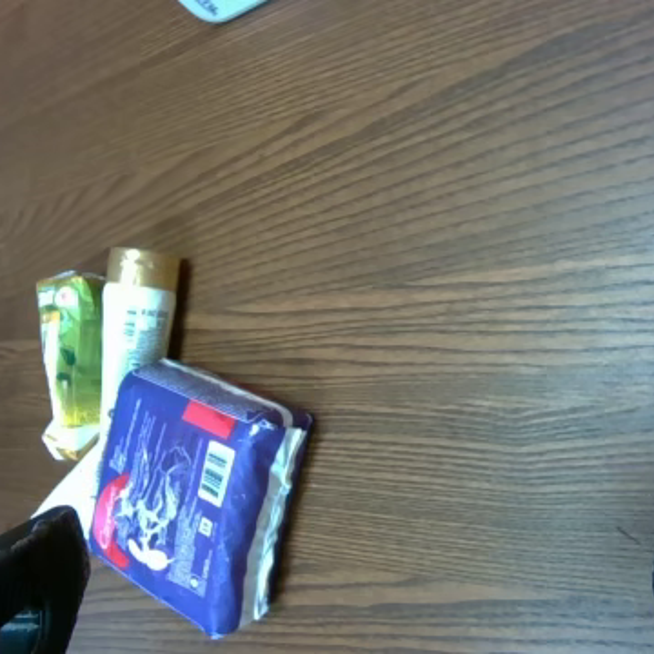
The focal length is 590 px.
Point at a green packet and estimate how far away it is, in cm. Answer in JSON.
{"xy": [68, 291], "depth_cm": 42.4}
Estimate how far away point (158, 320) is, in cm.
40.0
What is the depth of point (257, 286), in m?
0.395
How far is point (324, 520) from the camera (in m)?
0.355
